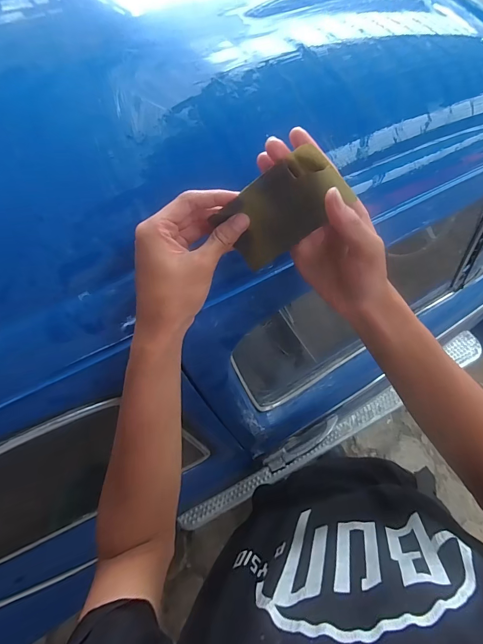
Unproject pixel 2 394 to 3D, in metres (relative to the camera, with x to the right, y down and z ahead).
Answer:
(-0.212, 0.058, 0.335)

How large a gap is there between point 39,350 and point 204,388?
179 millimetres

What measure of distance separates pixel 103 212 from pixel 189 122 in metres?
0.129

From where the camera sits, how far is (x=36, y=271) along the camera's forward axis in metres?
0.324

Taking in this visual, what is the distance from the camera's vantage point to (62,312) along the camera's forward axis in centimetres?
33.1

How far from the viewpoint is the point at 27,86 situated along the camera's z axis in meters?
0.339

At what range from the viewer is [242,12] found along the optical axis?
360 millimetres

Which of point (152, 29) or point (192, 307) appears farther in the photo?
point (152, 29)

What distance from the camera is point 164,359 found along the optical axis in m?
0.284

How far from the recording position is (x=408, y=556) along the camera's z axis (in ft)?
1.019

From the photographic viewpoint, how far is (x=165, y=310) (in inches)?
10.47

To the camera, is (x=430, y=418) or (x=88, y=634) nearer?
(x=88, y=634)

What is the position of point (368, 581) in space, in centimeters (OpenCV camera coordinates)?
(10.1, 19.6, 28.2)

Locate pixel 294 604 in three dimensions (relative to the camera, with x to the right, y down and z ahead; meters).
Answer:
(0.043, 0.205, 0.279)

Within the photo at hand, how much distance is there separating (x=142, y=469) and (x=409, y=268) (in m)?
1.402

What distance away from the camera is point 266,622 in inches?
10.65

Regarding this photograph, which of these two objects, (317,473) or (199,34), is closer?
(199,34)

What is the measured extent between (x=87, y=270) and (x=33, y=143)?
140 mm

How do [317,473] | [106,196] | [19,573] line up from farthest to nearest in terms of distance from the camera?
1. [19,573]
2. [317,473]
3. [106,196]

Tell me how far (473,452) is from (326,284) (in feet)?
0.686

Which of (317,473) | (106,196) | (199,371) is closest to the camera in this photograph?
(106,196)

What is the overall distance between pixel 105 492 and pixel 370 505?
0.283m

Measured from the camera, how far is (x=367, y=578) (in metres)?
0.286
